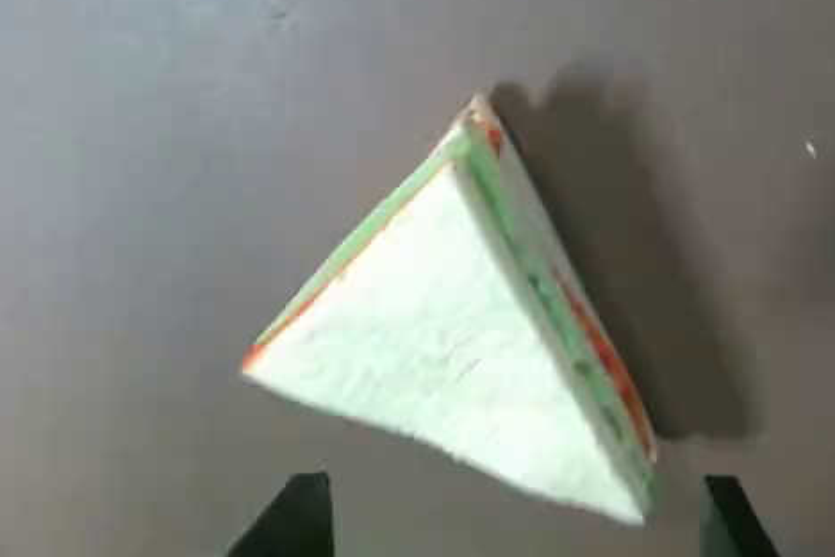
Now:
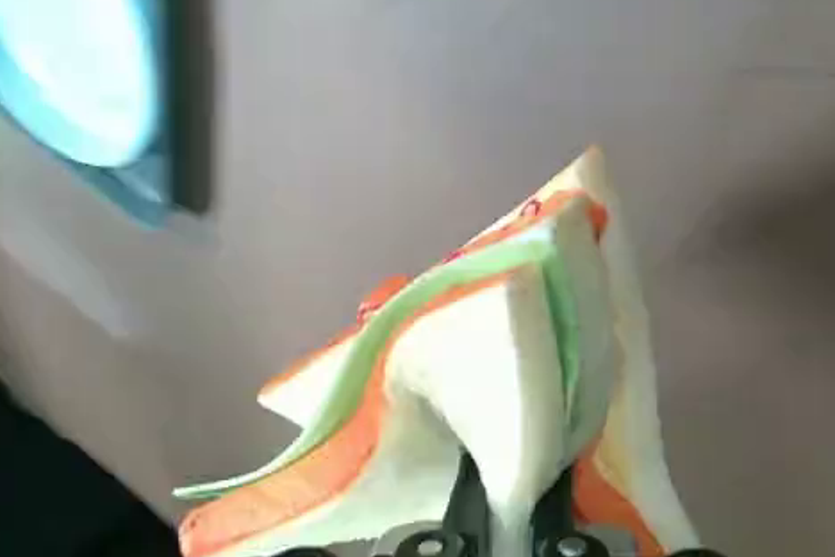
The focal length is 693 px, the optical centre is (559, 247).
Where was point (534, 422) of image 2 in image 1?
moved
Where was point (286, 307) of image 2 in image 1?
out of view
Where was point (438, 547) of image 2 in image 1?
on the gripper
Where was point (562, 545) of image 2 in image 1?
on the gripper
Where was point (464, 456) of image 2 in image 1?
moved
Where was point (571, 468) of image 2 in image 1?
moved
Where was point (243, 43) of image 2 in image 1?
out of view
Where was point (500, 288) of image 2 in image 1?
moved
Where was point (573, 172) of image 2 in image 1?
moved
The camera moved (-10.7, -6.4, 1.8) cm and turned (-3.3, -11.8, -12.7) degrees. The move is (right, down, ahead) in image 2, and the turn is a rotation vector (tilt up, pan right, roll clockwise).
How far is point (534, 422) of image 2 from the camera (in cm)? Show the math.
Same point in image 1: it moved, so can't triangulate
Depth: about 12.8 cm
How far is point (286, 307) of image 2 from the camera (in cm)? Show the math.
Same point in image 1: out of view, so can't triangulate
Depth: about 41.1 cm
